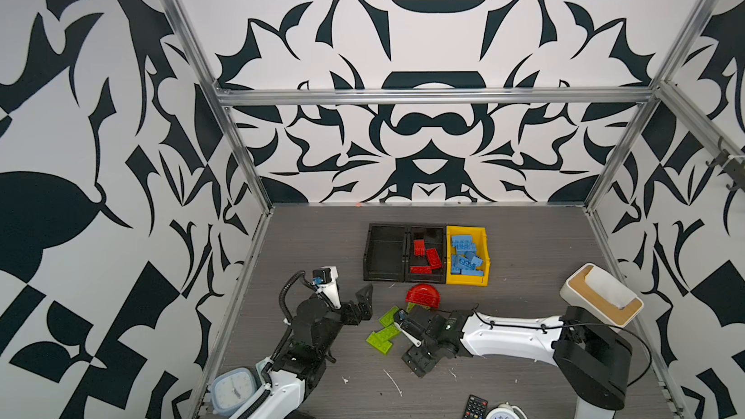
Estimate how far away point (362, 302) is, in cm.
75.7
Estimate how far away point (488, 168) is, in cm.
118.4
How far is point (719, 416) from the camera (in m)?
0.763
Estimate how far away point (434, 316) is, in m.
0.701
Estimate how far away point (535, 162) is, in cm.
117.0
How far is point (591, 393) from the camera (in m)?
0.489
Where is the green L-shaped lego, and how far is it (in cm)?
(382, 339), 89.2 cm
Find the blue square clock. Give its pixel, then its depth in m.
(229, 388), 0.809 m
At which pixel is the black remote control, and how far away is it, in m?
(473, 414), 0.792 m
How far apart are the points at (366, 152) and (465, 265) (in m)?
0.488
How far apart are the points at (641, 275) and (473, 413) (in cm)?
66.1
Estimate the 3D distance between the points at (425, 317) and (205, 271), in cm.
64.0
